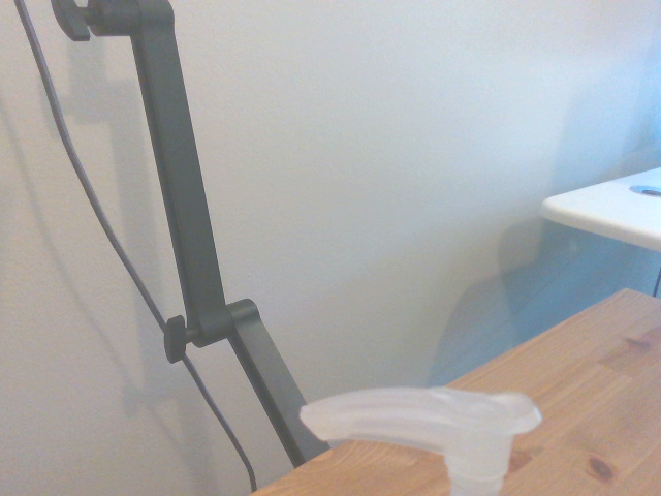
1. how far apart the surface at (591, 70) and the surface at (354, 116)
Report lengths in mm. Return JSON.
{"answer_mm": 550}
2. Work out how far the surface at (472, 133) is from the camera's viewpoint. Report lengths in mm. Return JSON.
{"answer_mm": 893}
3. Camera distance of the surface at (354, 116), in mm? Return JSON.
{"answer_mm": 725}
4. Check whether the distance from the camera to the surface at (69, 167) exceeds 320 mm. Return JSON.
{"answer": true}
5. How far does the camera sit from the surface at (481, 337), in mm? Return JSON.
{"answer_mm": 1108}
